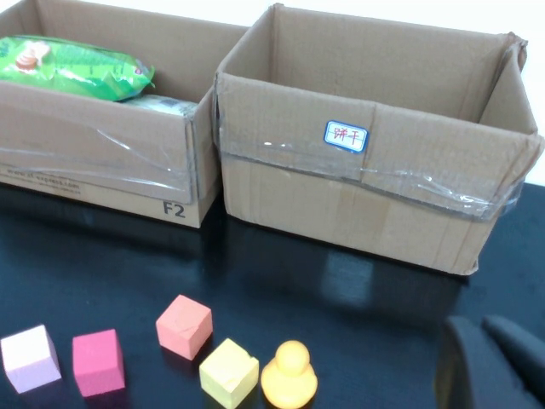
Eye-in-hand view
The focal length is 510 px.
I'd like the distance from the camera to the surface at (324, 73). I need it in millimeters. 615
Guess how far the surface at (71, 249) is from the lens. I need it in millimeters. 562
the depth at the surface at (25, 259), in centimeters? 54.7
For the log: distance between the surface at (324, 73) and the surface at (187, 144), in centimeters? 20.6
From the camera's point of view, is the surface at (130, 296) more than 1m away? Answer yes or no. No.
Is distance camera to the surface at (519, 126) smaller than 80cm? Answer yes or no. Yes.
